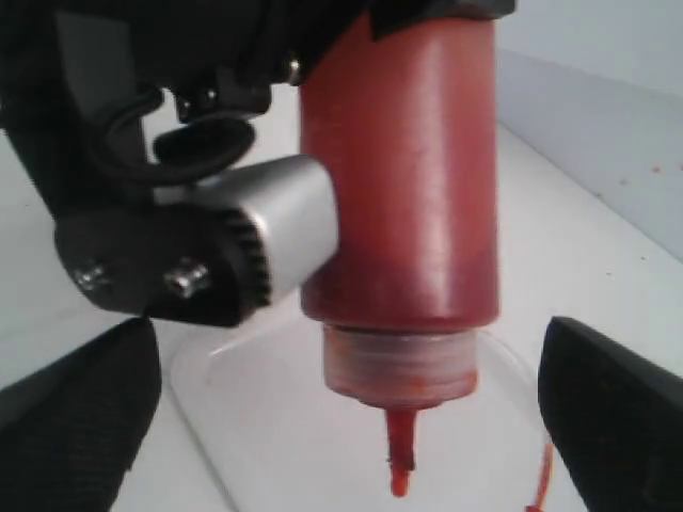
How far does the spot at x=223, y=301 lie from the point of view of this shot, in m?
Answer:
Looks like 0.108 m.
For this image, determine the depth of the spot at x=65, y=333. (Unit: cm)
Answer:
31.6 cm, roughly.
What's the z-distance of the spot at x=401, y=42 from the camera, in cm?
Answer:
13.1 cm.
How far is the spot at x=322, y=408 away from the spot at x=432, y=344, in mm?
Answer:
It's about 205 mm.
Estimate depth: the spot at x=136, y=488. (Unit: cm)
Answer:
Looks like 26.9 cm.
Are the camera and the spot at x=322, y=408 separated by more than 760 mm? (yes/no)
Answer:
No
